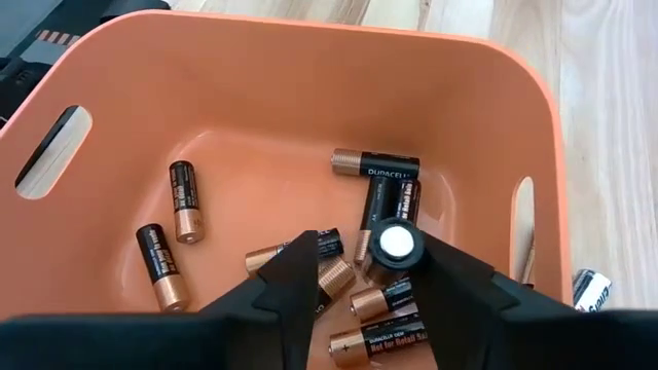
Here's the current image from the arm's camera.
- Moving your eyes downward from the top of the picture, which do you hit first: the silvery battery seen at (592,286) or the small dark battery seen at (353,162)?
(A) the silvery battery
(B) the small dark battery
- (B) the small dark battery
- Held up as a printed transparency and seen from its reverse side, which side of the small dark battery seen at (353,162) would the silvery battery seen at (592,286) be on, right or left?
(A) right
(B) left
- (B) left
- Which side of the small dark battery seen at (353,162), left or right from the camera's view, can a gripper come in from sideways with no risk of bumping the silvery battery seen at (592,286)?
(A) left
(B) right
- (A) left
